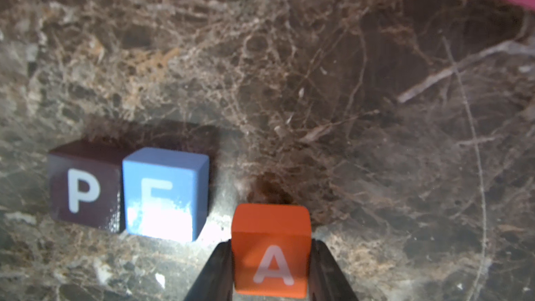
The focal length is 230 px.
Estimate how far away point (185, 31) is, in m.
0.09
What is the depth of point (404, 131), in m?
0.09
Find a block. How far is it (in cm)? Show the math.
Location: (270, 253)
Edges: (232, 248), (310, 252)
Apparent size = √((310 − 232)² + (252 − 248)²) = 78 px
Actual size ≈ 2.8 cm
Distance = focal length × actual size / apparent size = 230 × 2.8 / 78 = 8.3 cm
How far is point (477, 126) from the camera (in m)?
0.09
